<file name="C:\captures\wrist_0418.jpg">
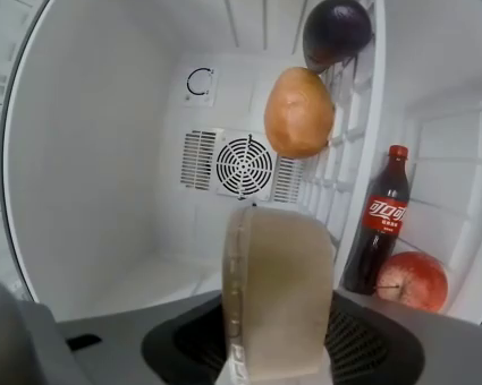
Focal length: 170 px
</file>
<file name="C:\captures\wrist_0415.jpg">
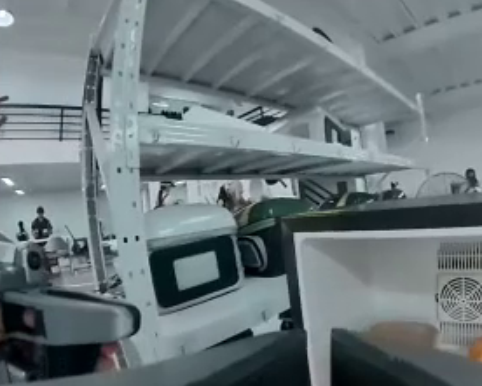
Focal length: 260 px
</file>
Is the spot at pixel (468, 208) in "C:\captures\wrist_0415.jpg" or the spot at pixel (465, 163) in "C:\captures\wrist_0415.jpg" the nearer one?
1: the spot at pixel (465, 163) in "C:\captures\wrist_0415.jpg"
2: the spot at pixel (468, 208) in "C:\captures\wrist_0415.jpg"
2

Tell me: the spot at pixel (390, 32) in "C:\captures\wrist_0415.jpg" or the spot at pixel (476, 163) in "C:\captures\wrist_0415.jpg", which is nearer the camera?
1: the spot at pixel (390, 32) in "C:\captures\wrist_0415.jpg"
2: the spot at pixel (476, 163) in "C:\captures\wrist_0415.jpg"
1

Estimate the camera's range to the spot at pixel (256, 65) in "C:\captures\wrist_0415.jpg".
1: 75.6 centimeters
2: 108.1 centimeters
2

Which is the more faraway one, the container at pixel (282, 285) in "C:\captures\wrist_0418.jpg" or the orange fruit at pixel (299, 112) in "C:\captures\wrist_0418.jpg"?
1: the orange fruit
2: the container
1

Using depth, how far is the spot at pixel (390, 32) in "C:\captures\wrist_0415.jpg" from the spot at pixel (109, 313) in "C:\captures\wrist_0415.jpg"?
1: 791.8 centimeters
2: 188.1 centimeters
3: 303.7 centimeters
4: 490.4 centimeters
3

